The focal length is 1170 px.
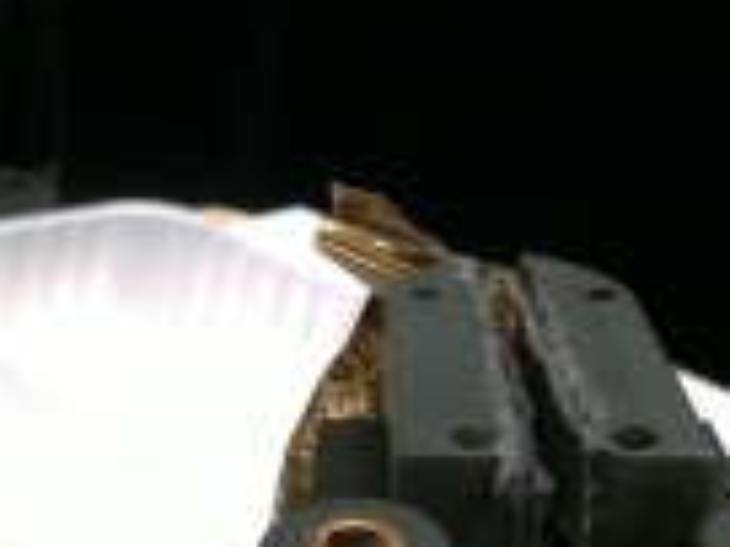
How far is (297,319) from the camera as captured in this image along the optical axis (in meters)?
0.387

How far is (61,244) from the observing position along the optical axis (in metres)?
0.391

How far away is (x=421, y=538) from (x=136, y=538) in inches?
9.98

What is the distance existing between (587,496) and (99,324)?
0.353m

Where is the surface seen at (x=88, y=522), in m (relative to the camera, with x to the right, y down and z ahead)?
(-0.076, 0.069, 0.323)

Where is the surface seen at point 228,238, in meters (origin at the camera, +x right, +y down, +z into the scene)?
(-0.047, -0.012, 0.404)

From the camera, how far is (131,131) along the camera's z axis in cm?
166.6

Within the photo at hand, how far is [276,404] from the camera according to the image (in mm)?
395

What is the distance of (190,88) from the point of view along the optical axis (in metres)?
1.681

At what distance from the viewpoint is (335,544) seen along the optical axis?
2.85 inches

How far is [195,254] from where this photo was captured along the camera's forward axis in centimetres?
41.1

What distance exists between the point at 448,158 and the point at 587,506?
62.05 inches

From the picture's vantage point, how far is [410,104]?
1661 millimetres

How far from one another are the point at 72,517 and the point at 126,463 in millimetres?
31

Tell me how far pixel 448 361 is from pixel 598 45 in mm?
1440

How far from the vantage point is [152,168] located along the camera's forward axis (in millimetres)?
1708

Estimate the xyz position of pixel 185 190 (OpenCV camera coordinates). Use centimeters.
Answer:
(-26.6, -12.3, 174.9)
